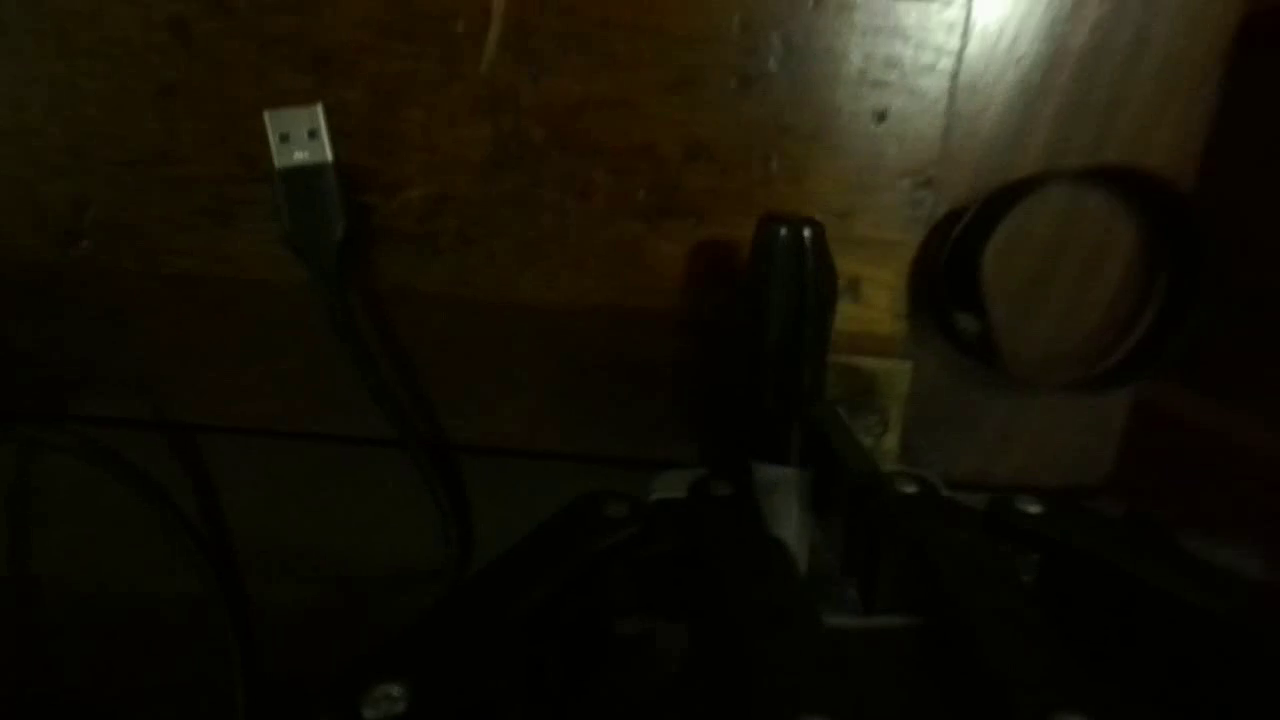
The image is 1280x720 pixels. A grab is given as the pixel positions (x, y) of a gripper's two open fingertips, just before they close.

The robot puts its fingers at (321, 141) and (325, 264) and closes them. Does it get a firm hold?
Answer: No

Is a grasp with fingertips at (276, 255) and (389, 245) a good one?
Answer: Yes

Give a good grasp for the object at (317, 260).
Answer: [[207, 236], [448, 226]]

